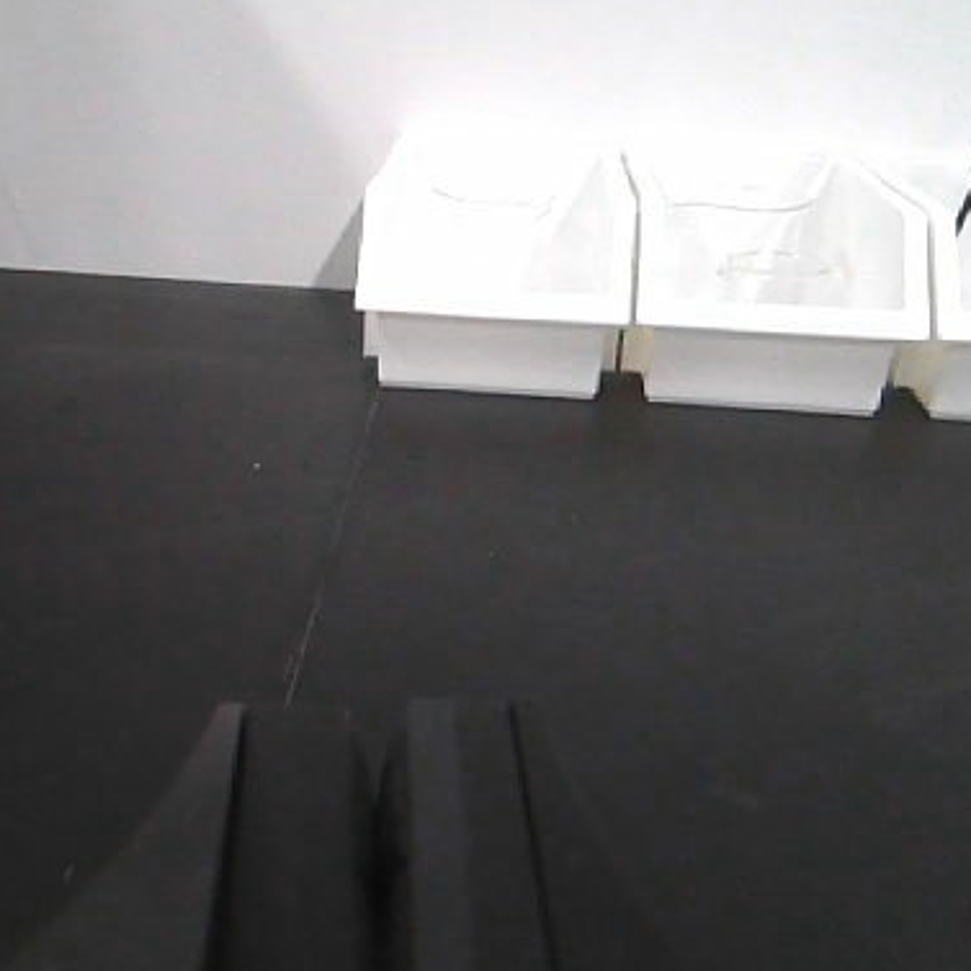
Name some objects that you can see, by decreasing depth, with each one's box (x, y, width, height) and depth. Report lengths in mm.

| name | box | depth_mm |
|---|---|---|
| white plastic tray | [355, 131, 281, 266] | 859 |
| white plastic tray | [626, 144, 304, 271] | 832 |

